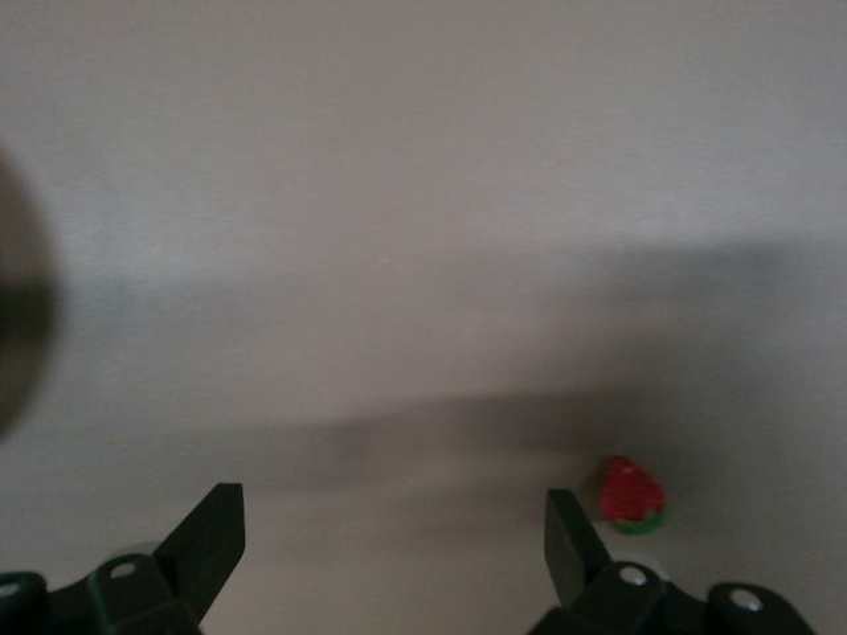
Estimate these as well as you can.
(1) Left or right: which way must the jaws travel to line up with the small red strawberry near column 633, row 502? Return JSON.
Solution: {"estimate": "right"}
(2) How far is the small red strawberry near column 633, row 502 in front of your fingers, counting only the direction they point? Answer in millimetres. Return JSON.
Solution: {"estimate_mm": 80}
